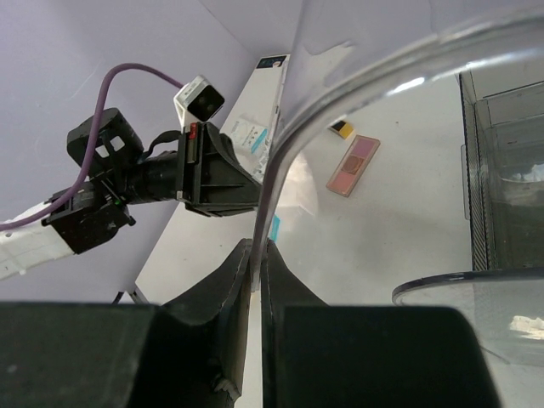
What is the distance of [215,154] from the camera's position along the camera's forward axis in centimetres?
36.0

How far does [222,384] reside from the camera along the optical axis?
65 millimetres

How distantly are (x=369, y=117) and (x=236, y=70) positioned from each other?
490mm

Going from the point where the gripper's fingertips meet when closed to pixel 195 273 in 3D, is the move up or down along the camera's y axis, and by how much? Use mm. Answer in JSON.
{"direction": "down", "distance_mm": 121}

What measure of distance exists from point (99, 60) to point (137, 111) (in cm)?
12.8

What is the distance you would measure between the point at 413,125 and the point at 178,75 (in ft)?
1.925

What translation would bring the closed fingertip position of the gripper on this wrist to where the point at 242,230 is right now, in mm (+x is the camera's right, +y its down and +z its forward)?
(-53, 27, 518)

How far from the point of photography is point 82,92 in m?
0.708

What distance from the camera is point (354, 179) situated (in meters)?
0.532

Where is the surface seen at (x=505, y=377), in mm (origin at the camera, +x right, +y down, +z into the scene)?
(227, 164, 321)

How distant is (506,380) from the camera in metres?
0.320

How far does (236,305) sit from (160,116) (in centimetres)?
83.2

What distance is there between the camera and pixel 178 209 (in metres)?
0.870

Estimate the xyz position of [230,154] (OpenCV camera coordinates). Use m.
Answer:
(-0.047, -0.062, 0.377)

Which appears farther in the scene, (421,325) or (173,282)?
(173,282)

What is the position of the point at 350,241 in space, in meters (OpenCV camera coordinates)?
(0.117, 0.049, 0.497)

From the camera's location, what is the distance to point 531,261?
12.59 inches

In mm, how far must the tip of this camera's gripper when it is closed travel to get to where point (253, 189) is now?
202

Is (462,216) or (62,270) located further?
(62,270)

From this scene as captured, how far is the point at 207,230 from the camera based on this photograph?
0.747m

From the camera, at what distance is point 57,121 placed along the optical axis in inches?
27.29

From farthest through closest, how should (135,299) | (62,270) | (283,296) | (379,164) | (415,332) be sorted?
(135,299) → (62,270) → (379,164) → (283,296) → (415,332)

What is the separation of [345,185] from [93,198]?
36.3 cm

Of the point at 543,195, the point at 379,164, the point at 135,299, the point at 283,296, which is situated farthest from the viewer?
the point at 135,299

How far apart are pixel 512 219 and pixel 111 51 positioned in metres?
0.796

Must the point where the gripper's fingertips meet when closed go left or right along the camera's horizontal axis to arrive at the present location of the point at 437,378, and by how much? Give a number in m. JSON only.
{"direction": "right", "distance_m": 0.021}

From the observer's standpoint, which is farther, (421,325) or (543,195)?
(543,195)
